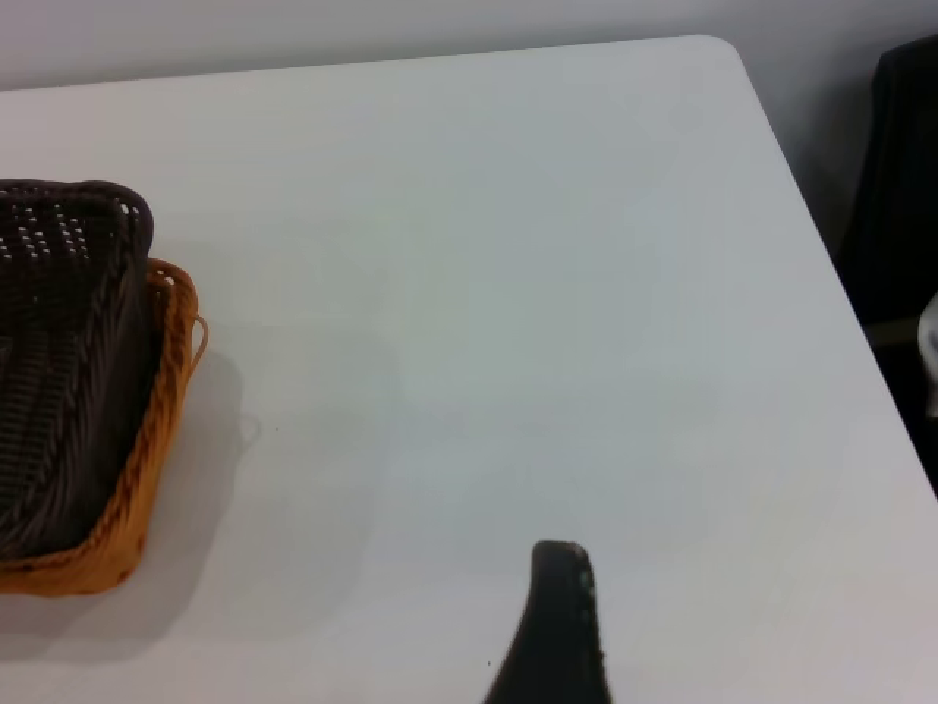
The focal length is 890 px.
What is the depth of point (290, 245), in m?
0.64
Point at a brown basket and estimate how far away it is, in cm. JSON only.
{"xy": [63, 326], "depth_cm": 51.5}
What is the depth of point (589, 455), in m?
0.53
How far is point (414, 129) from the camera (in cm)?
70.2
